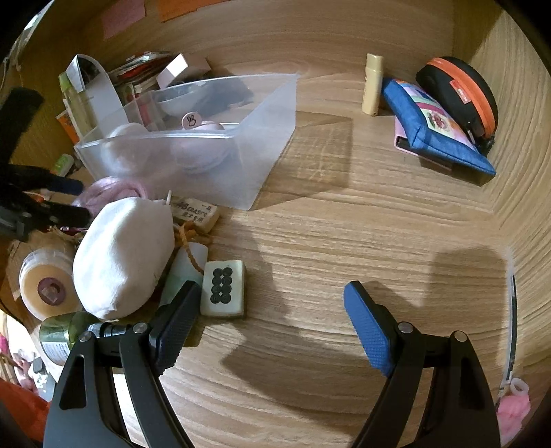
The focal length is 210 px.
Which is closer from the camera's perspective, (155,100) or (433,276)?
(433,276)

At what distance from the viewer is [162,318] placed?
74 mm

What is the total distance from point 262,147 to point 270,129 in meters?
0.021

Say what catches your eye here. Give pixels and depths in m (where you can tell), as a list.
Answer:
- eraser (196, 212): 0.161 m
- white cloth pouch (124, 255): 0.083 m
- cream tube (373, 84): 0.231 m
- tape roll (48, 286)
- orange zipper (472, 91)
- mahjong tile (224, 288): 0.119 m

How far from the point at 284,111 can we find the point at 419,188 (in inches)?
6.12

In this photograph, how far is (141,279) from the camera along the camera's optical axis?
8.8 cm

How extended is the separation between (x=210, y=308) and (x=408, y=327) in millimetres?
101

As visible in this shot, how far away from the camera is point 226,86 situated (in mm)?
228

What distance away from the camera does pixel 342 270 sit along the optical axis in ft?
0.438

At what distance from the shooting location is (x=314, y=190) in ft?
0.594

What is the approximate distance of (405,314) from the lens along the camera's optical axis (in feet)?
0.354

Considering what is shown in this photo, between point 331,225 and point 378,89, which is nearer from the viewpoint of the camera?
point 331,225

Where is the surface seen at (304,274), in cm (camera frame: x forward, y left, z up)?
(13.4, -2.1, -2.9)

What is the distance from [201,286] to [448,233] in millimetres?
199

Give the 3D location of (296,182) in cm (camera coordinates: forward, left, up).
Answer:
(18.9, -2.2, 4.2)

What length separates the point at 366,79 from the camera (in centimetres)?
23.6

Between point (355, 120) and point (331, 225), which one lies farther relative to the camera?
point (355, 120)

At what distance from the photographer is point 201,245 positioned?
0.140m
